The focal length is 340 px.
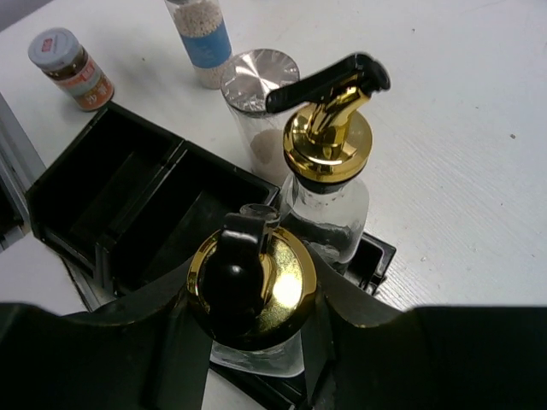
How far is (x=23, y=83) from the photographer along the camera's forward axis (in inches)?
20.90

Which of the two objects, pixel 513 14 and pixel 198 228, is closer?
pixel 198 228

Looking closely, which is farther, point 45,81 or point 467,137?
point 45,81

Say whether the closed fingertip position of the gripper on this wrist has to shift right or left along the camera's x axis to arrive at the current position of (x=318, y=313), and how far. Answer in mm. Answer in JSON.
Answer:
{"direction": "right", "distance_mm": 18}

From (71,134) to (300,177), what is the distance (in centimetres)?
46.8

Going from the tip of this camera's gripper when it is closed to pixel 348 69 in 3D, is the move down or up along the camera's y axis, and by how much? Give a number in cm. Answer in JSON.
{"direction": "up", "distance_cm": 5.9}

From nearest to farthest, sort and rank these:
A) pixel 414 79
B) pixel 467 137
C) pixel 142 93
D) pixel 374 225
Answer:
pixel 374 225 → pixel 467 137 → pixel 414 79 → pixel 142 93

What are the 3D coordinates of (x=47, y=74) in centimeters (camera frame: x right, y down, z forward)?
(-29.3, -17.5, 42.8)

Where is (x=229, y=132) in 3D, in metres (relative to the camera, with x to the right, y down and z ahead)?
(-0.060, -0.104, 0.452)

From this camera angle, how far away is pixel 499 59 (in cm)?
44.4

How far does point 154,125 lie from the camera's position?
367 millimetres

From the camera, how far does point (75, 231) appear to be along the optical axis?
418 millimetres

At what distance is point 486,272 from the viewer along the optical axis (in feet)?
1.150

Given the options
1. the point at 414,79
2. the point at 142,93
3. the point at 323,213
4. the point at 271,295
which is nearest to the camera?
the point at 271,295

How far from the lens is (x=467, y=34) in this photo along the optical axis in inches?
18.31

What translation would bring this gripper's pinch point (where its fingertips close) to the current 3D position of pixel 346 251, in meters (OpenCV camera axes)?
(0.049, 0.008, 0.050)

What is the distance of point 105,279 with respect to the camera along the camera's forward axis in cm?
35.0

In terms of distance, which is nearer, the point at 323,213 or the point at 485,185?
the point at 323,213

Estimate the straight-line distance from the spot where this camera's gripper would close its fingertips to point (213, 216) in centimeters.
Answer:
26.3

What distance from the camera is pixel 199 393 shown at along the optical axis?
0.344ft

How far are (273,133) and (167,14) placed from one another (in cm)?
39.4

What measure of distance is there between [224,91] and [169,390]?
252mm

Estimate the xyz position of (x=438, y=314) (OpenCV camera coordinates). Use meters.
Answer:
(0.017, 0.011, 0.034)

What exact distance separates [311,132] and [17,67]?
64.1cm

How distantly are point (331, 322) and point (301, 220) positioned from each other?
0.378 ft

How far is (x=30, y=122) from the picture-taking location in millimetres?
498

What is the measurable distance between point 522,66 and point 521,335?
0.544m
